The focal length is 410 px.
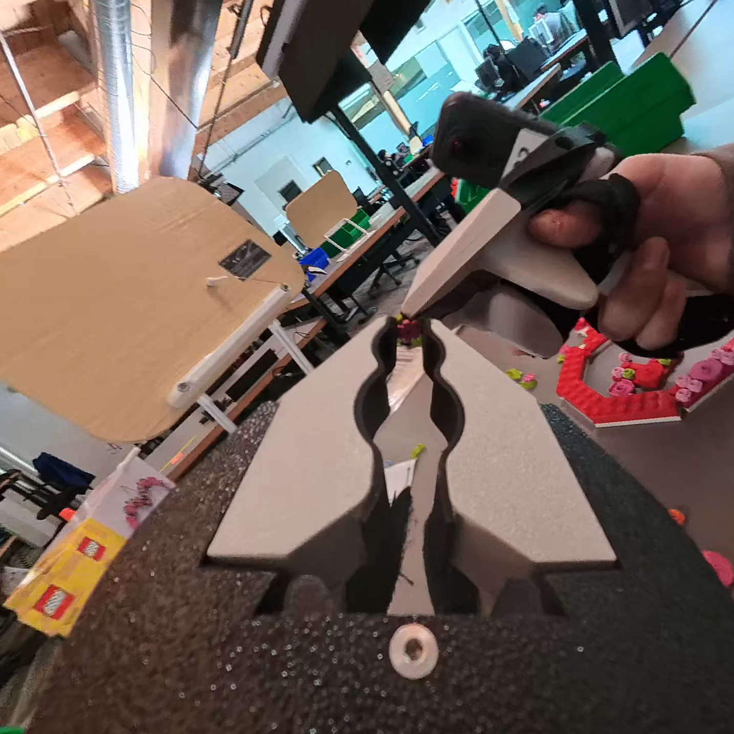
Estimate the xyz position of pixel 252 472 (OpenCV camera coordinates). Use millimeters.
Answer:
(-21, 20, 81)

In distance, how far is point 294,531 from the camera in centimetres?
6.9

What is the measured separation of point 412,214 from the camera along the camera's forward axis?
0.792 meters

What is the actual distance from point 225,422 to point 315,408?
45.8 cm

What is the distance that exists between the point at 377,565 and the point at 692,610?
0.257 m

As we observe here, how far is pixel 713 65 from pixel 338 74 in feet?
2.115

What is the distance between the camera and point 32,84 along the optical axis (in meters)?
3.744

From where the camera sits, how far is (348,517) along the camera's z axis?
0.230ft

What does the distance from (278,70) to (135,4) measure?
11.757ft

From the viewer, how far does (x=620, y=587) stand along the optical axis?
0.186ft

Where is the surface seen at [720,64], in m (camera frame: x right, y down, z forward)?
(0.588, -0.504, 0.625)

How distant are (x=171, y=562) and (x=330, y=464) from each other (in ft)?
0.095

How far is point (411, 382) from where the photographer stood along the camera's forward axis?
1.600 feet

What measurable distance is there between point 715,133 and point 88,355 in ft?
2.342

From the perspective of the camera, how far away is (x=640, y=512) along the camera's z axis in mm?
67

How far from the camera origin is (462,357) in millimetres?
110

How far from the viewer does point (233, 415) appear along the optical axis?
167.5 cm

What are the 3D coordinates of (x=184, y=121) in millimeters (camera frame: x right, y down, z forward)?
(-1824, -2486, 4384)
